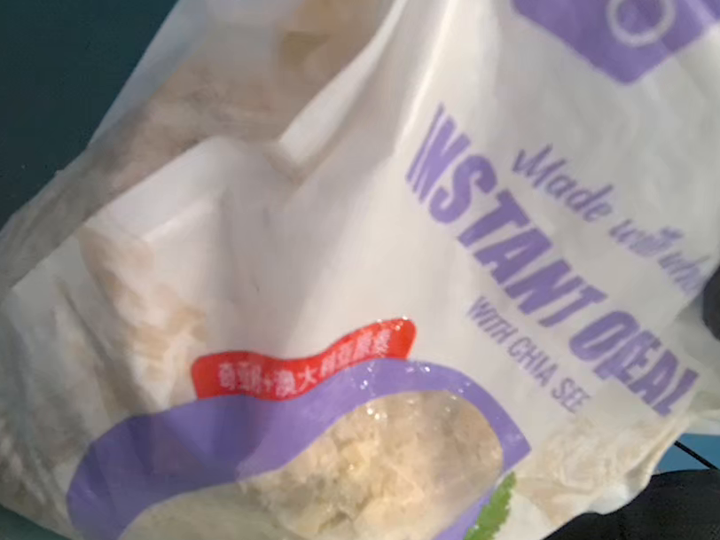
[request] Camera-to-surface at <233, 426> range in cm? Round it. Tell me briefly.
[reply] About 10 cm from the camera.
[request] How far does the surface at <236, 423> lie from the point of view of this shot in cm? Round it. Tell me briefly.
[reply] About 10 cm.
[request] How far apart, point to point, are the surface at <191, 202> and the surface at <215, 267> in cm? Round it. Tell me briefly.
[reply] About 1 cm.
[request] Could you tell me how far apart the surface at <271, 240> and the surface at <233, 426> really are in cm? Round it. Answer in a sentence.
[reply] They're about 3 cm apart.
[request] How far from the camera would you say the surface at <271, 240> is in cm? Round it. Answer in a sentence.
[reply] I'd say 9 cm.
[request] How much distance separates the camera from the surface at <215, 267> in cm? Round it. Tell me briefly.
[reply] Estimated at 9 cm.
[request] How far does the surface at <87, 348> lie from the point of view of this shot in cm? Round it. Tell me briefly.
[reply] About 10 cm.
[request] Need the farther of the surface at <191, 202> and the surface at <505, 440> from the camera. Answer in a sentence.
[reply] That would be the surface at <505, 440>.
